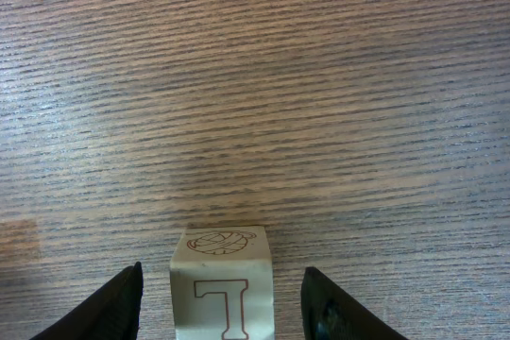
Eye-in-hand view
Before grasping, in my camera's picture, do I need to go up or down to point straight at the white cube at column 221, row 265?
Head up to aim at the white cube at column 221, row 265.
